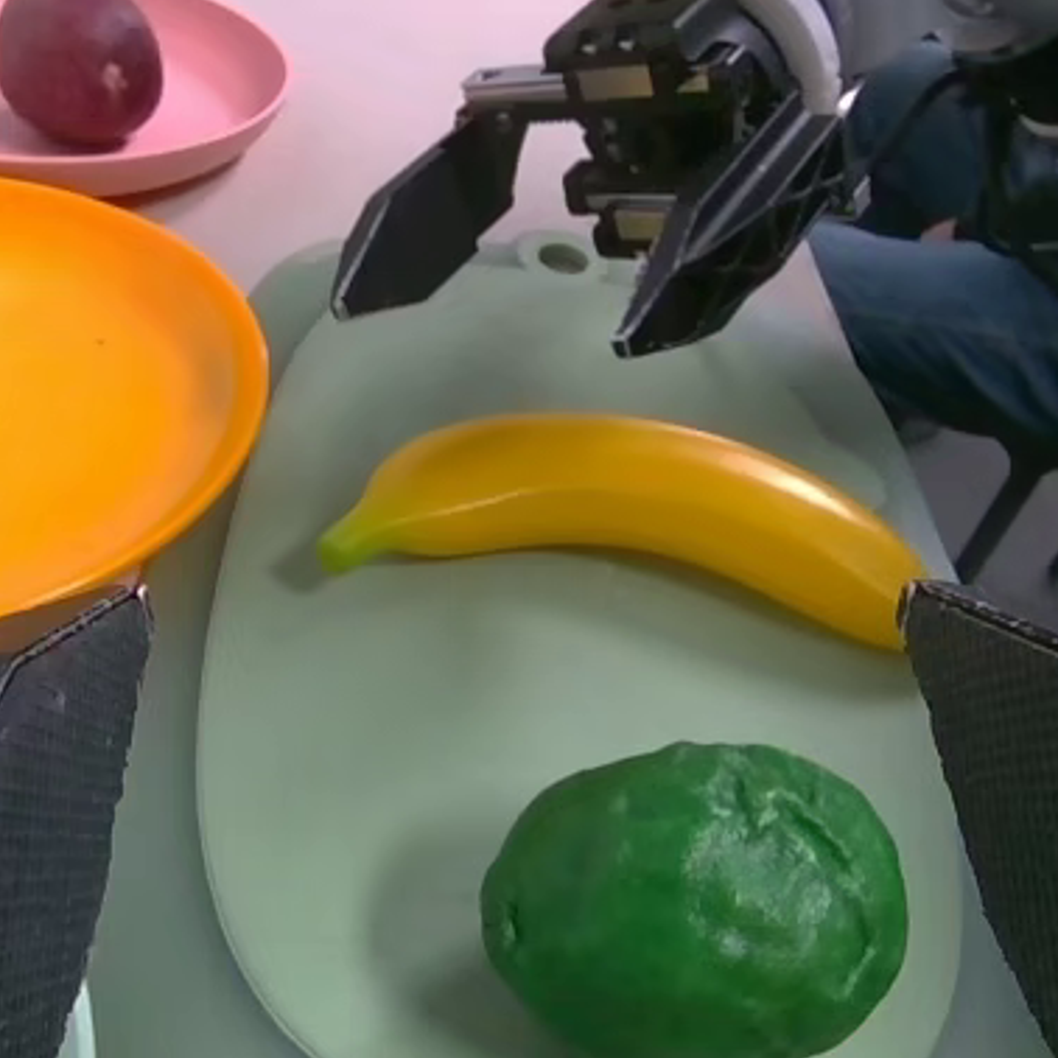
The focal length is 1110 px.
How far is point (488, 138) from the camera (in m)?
0.27
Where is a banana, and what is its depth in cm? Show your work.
Position in the image: (524, 480)
Opposite edges: (371, 478), (917, 555)
Apparent size = √((917 - 371)² + (555 - 478)²) = 551 px
Actual size ≈ 13.8 cm
Depth = focal length · actual size / apparent size = 1110 · 13.8 / 551 = 27.8 cm
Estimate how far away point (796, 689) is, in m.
0.26
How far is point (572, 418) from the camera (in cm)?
28.7
